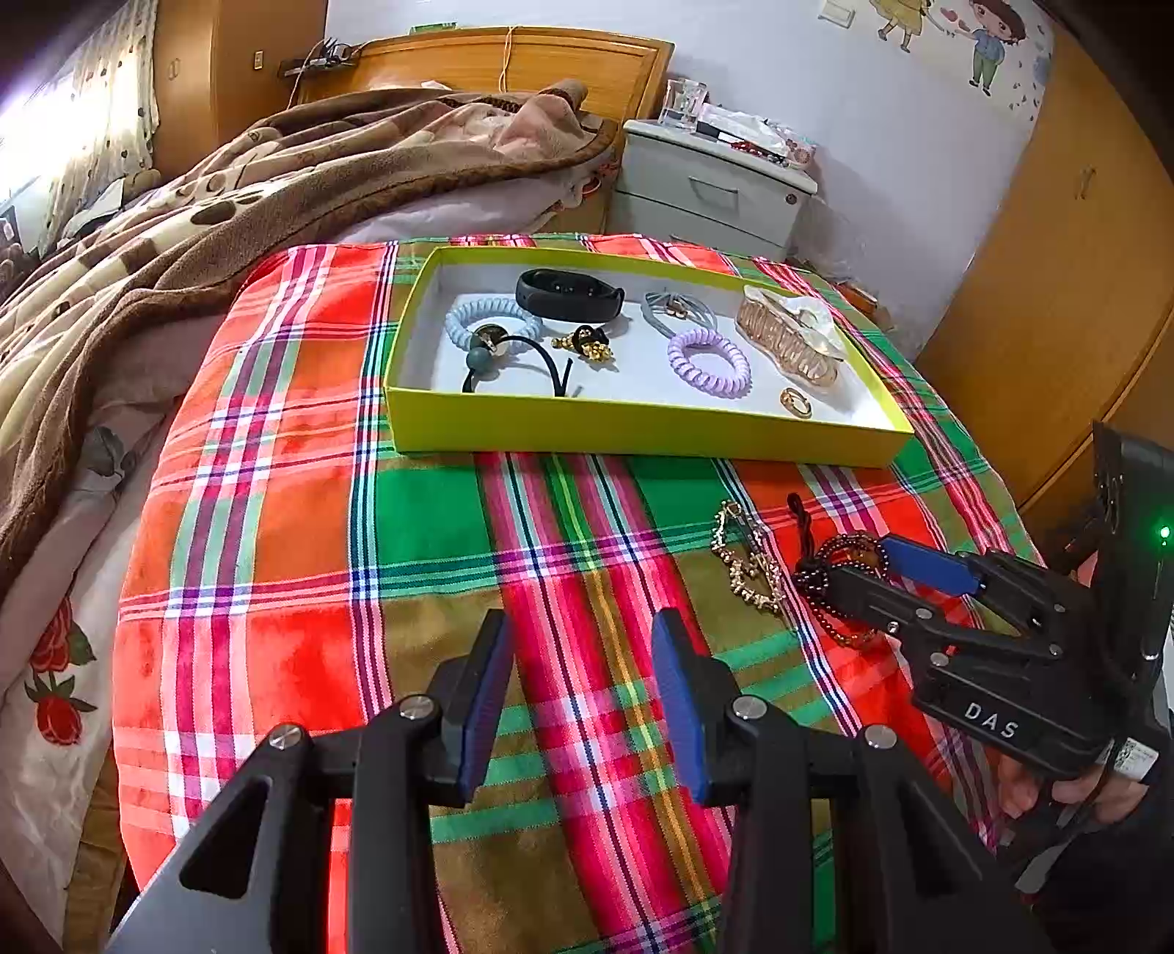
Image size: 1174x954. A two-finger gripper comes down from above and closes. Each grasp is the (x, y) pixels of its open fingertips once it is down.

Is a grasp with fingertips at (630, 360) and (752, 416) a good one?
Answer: No

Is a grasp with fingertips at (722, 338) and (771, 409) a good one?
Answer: No

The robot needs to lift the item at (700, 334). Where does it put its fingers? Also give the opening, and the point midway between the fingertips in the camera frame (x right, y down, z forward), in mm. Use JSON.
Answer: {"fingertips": [[651, 341], [761, 394]], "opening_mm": 72, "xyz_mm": [74, -80, 248]}

